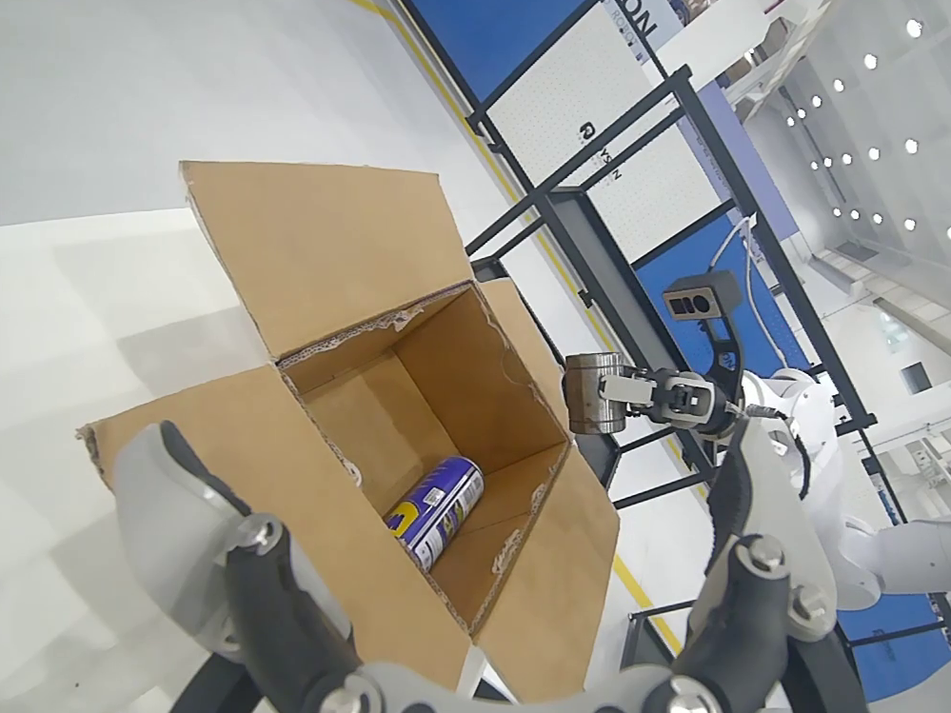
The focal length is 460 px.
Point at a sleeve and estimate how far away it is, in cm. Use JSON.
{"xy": [592, 391], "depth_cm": 45.7}
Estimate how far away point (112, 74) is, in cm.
113.7
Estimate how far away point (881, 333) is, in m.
4.89
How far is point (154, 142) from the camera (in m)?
1.17
